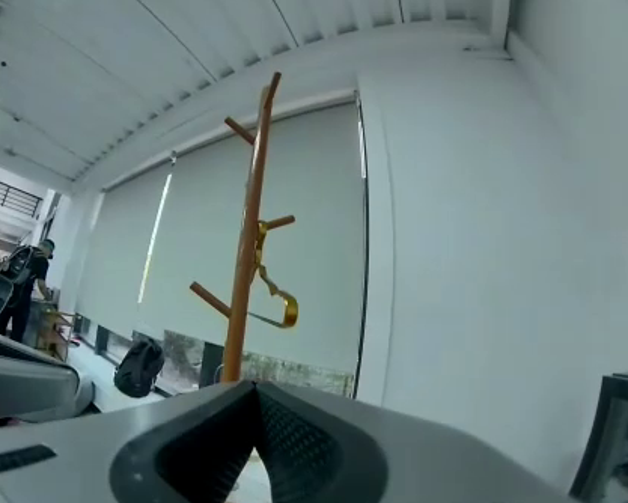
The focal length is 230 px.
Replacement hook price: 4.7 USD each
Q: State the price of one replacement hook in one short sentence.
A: One replacement hook costs 4.7 USD.
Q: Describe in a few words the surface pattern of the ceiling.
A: Ridged, with parallel lines
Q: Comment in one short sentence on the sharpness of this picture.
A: The picture is somewhat soft, with little fine detail.
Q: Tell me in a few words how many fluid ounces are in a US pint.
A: 16 fluid ounces
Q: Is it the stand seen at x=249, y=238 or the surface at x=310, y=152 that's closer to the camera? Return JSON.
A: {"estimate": "stand seen at x=249, y=238"}
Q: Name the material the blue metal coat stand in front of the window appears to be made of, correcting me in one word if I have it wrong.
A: Wood
